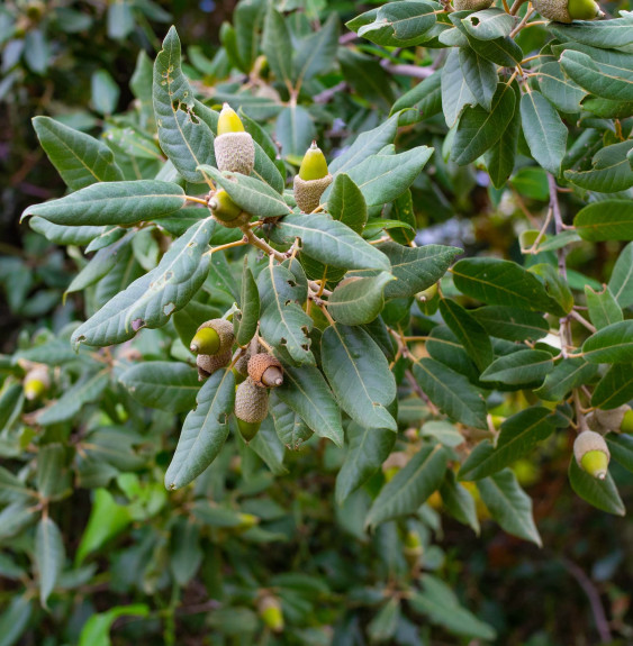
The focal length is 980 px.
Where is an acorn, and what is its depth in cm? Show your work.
Position in the image: (233, 144)
Edge pixels: (225, 103), (243, 174)
Span in pixels = √((243 − 225)² + (174 − 103)²) = 73 px
True span ≈ 2.5 cm
Depth = focal length × true span ÷ span in pixels = 980 × 2.5 ÷ 73 = 33.6 cm
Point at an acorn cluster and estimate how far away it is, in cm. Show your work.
Position in the image: (244, 371)
Edge pixels: (206, 321), (265, 416)
Span in pixels = √((265 − 206)² + (416 − 321)²) = 112 px
True span ≈ 4.0 cm
Depth = focal length × true span ÷ span in pixels = 980 × 4.0 ÷ 112 = 35.0 cm
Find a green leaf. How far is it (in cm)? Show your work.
Position in the image: (112, 203)
Edge pixels: (23, 214), (183, 196)
Span in pixels = √((183 − 23)² + (214 − 196)²) = 161 px
True span ≈ 5.5 cm
Depth = focal length × true span ÷ span in pixels = 980 × 5.5 ÷ 161 = 33.5 cm
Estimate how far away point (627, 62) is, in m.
0.363
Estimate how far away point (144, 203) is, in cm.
33.8
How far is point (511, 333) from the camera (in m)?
0.419
